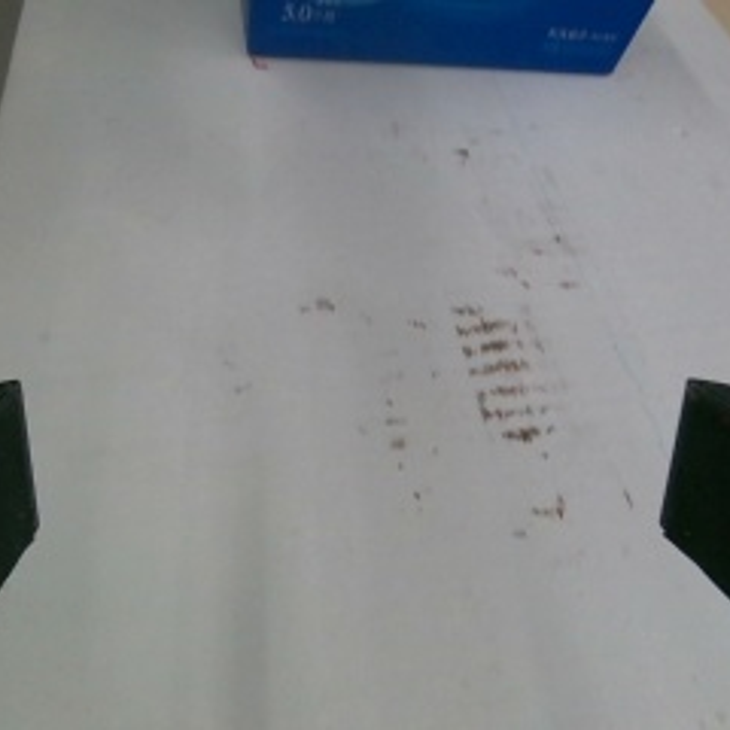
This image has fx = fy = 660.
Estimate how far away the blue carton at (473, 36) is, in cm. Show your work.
Real size ≈ 24.1 cm
Edge pixels: (247, 36), (631, 36)
Apparent size = 631 - 247 = 384 px
Distance = focal length · real size / apparent size = 660 · 24.1 / 384 = 41.4 cm
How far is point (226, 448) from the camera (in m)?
0.260
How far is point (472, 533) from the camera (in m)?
0.251
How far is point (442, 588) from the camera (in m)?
0.238
